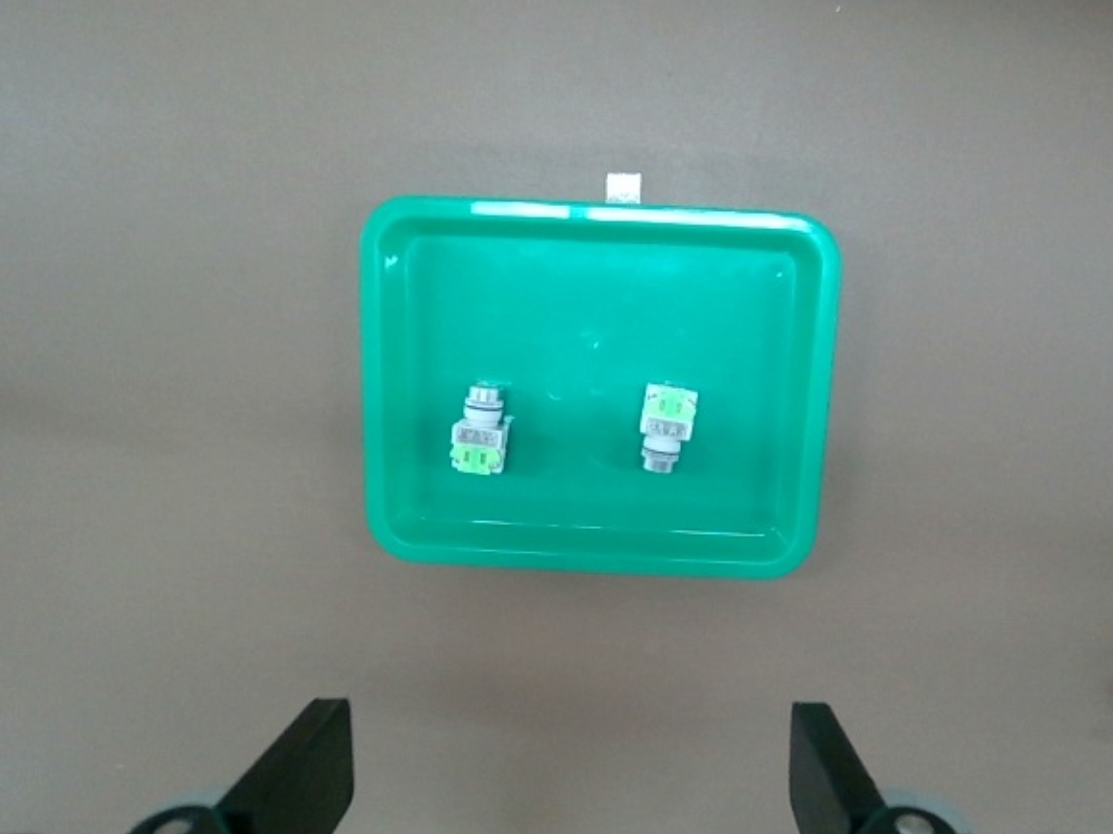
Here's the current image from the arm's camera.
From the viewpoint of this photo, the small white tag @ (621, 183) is 53.0 centimetres away.
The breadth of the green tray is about 33.1 centimetres.
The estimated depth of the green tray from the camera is 54.8 centimetres.
